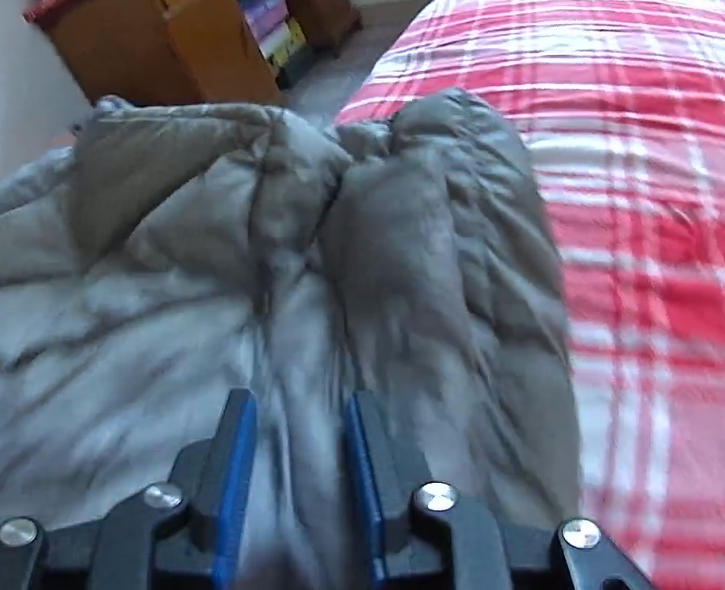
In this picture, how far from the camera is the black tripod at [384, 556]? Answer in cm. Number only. No black tripod visible.
